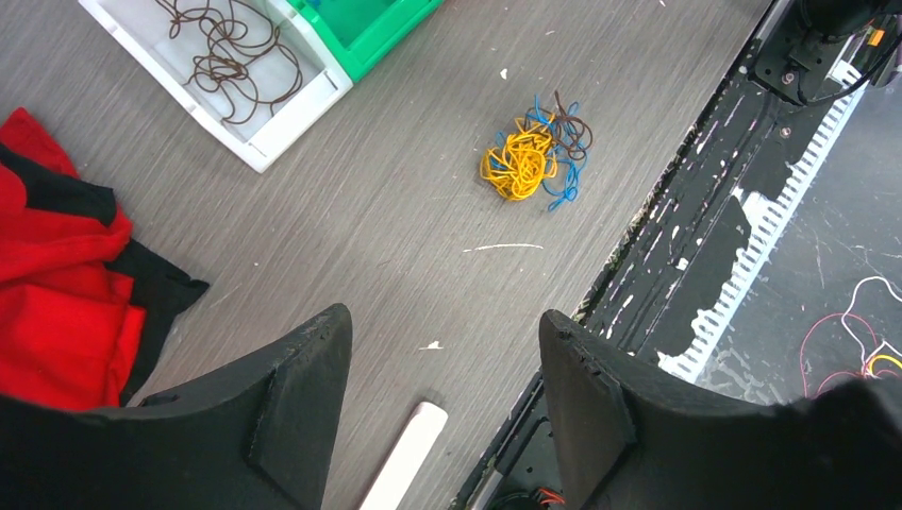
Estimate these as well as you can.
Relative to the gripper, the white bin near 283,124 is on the left.
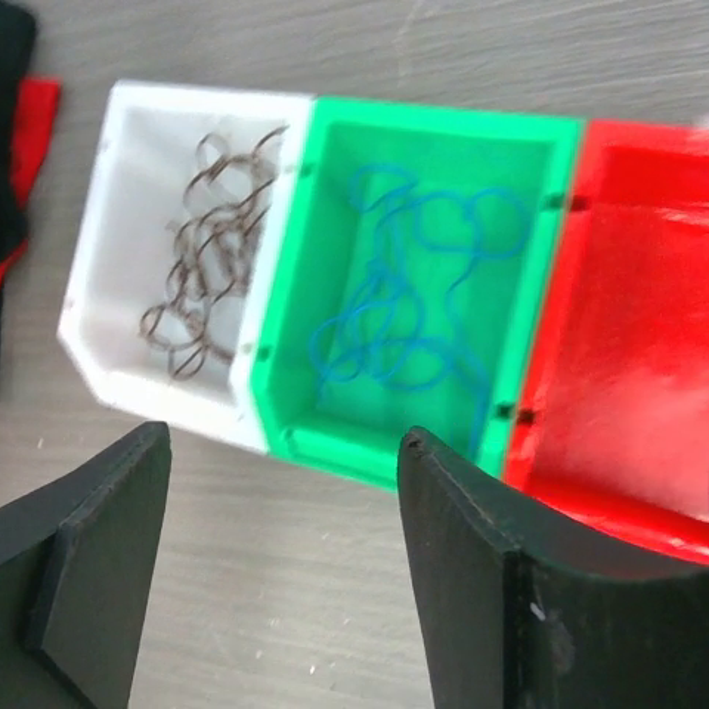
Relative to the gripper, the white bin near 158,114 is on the left.
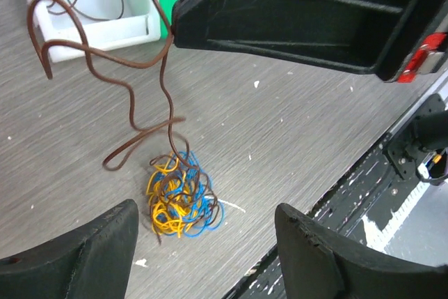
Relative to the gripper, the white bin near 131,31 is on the left.
